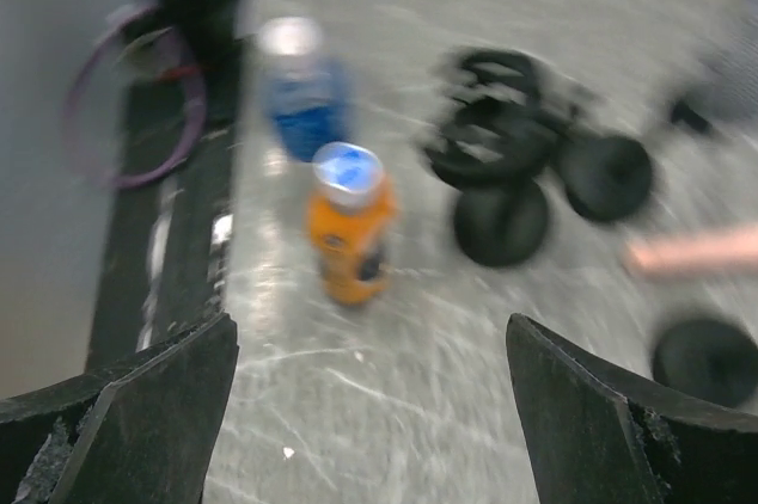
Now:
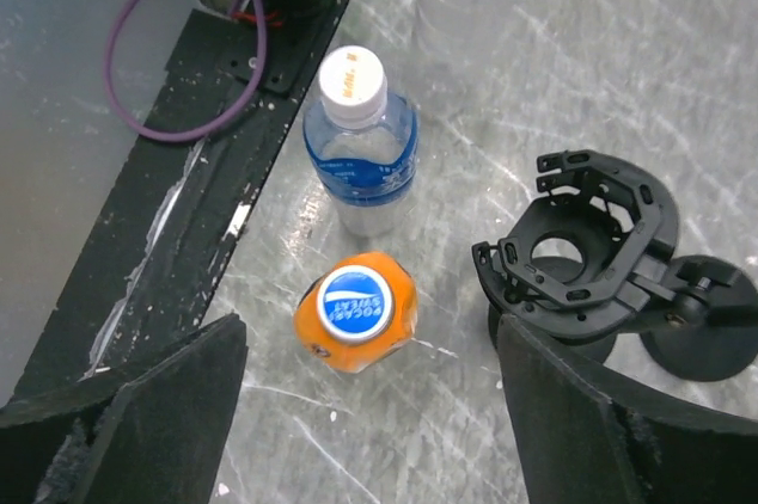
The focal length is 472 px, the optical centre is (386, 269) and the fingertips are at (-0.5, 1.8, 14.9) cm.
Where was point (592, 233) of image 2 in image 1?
[501, 118]
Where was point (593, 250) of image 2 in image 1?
[505, 127]
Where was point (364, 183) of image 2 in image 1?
[319, 127]
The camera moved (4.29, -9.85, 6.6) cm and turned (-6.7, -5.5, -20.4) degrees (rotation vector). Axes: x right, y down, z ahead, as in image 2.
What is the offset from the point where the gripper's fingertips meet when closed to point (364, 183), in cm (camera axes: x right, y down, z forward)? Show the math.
Same point in image 1: (319, 127)
Lens distortion: small
With the camera's turn undone = (319, 127) rotated by (6.7, 5.5, 20.4) degrees = (428, 59)
Shift in y = 59 − 183 = -124 px
Pixels from centre = 59 − 269 = -210 px
Depth = (focal length × move down − pixels from centre × move ahead) ÷ shift = (472 × (-9.85) − (-210) × 6.6) ÷ (-124) = (-4649.2 − (-1386)) ÷ (-124) = -3263.2 ÷ (-124) = 26.3 cm
Right of the camera = (x − centre x) × depth ÷ focal length = (364 − 386) × 26.3 ÷ 472 = -1.2 cm
Down from the camera = (y − centre y) × depth ÷ focal length = (183 − 269) × 26.3 ÷ 472 = -4.8 cm
Offset = (right, down, depth) − fingertips = (-1.2, -4.8, 26.3) − (-0.5, 1.8, 14.9) = (-0.7, -6.6, 11.4) cm
Between the fingers? no
